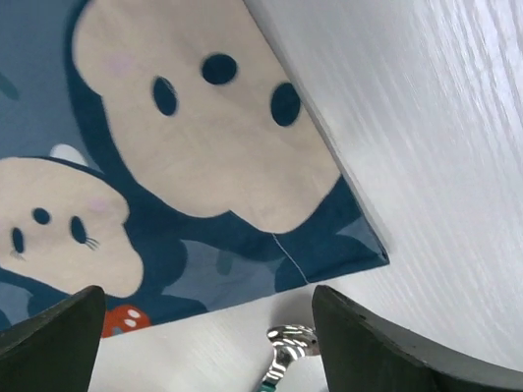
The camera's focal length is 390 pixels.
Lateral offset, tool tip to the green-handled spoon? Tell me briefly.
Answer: Estimate: 2.2 inches to the right.
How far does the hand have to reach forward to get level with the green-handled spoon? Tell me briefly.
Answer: Around 1.3 inches to go.
